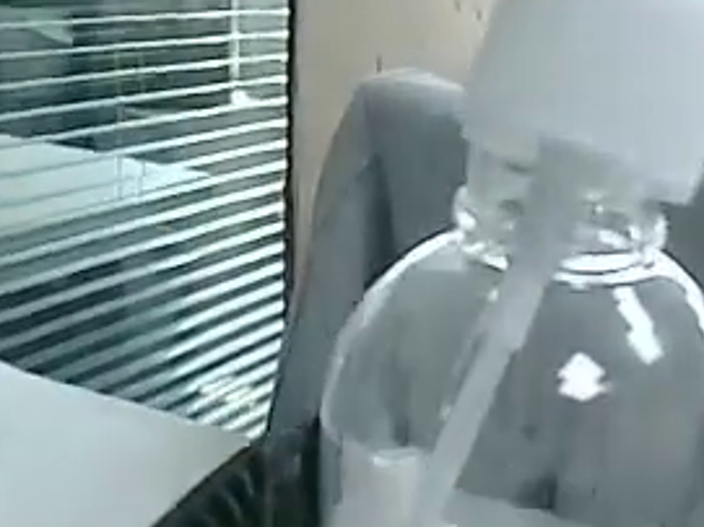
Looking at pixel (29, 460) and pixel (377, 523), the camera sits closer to pixel (377, 523).
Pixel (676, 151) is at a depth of eleven centimetres.
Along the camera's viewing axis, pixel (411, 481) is twelve centimetres out.
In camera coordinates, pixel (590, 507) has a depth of twelve centimetres.
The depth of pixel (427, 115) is fifty-three centimetres.
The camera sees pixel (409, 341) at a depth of twelve centimetres.
